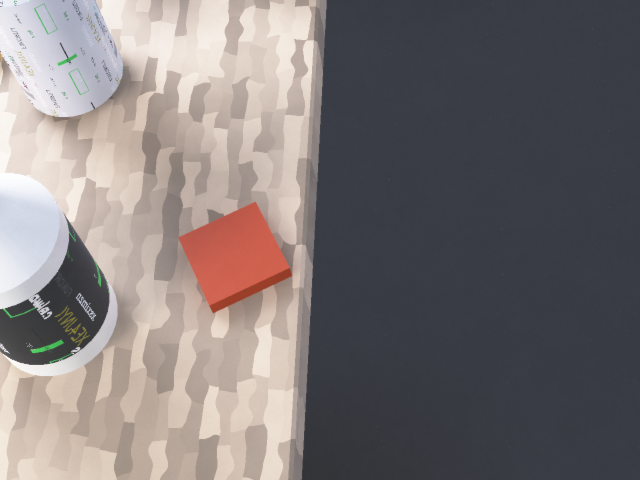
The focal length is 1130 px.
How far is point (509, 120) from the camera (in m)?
1.591
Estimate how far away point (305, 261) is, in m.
0.609
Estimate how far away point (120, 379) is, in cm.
58.6
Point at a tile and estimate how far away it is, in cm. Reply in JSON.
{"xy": [235, 257], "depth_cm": 60.2}
